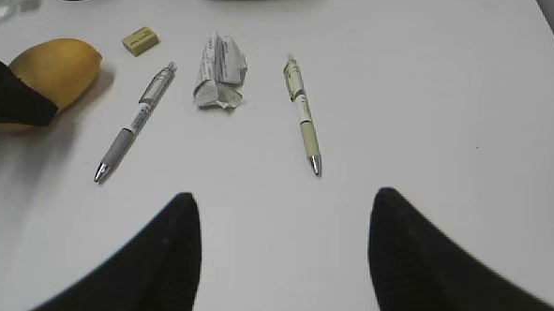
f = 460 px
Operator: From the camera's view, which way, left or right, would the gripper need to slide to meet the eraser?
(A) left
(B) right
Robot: (A) left
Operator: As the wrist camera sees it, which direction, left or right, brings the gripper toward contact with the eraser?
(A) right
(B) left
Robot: (B) left
